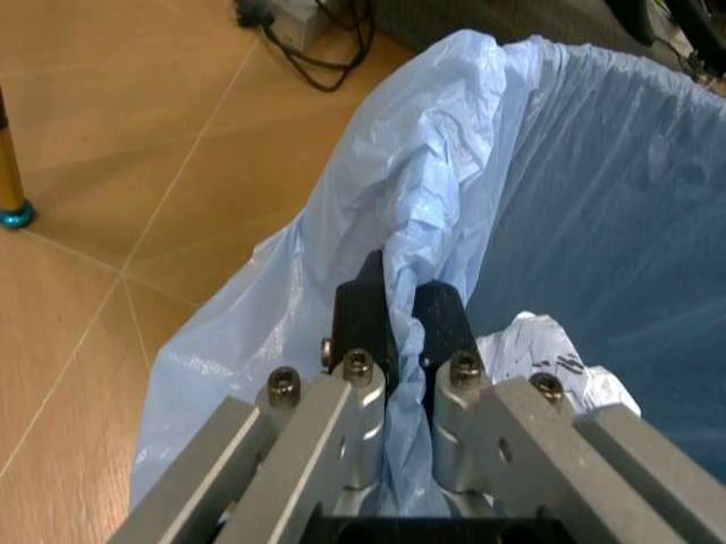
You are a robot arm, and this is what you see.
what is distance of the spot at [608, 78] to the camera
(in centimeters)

14.1 cm

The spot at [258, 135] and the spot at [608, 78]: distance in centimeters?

47.8 cm

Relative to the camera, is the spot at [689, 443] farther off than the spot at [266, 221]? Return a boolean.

False

